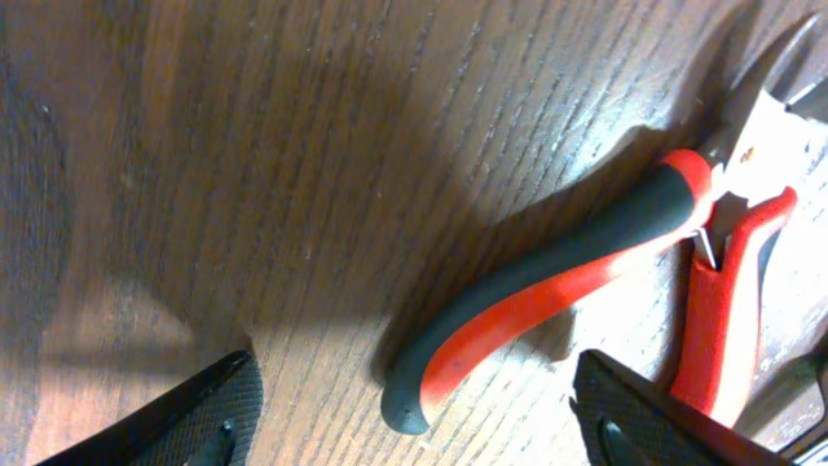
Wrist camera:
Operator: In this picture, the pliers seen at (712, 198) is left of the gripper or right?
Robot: Right!
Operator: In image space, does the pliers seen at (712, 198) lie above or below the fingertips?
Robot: Above
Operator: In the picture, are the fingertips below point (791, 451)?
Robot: No
